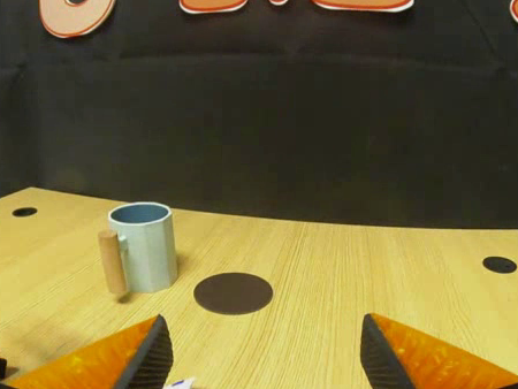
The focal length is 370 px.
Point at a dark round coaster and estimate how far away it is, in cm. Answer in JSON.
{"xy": [230, 294], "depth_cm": 40.2}
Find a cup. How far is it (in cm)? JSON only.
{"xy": [144, 244], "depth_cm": 38.1}
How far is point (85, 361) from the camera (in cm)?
9.7
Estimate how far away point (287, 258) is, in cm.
49.4
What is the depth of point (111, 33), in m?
0.587
